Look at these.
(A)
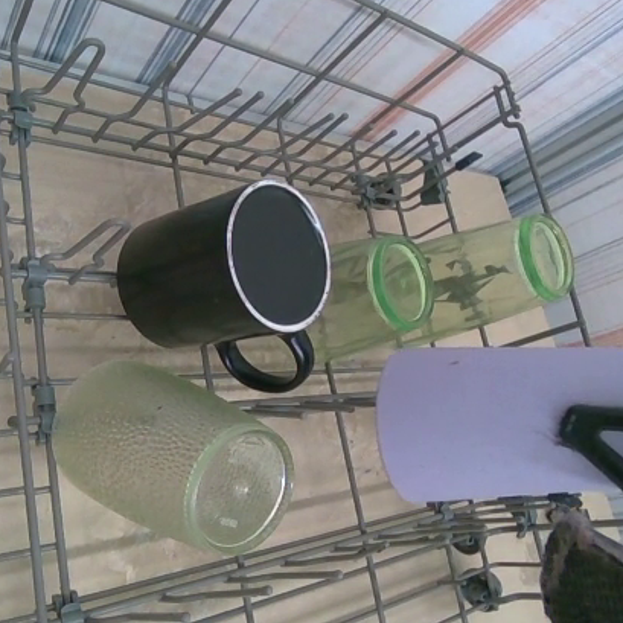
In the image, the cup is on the left.
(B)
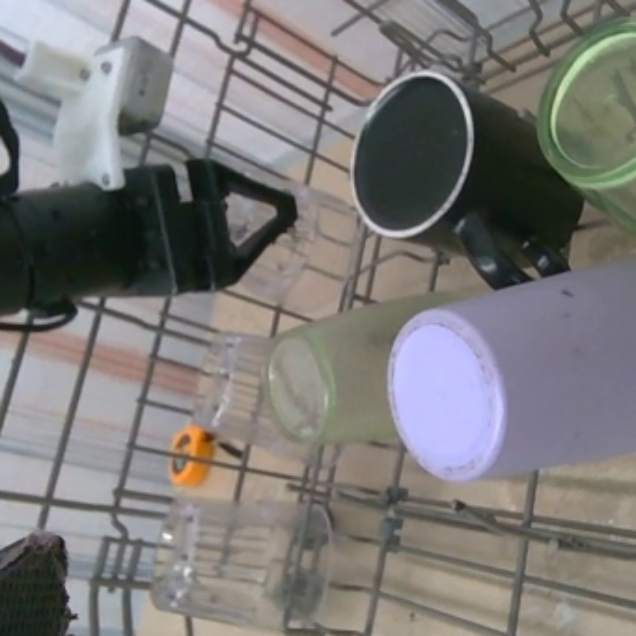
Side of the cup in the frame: right.
